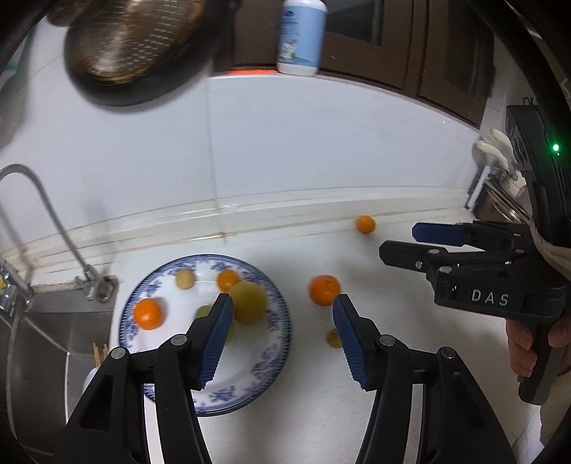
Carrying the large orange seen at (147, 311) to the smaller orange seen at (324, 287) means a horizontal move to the right in the frame.
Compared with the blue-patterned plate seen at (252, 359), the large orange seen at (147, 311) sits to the left in the photo.
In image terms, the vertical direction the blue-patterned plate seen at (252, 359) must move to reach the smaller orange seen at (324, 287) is up.
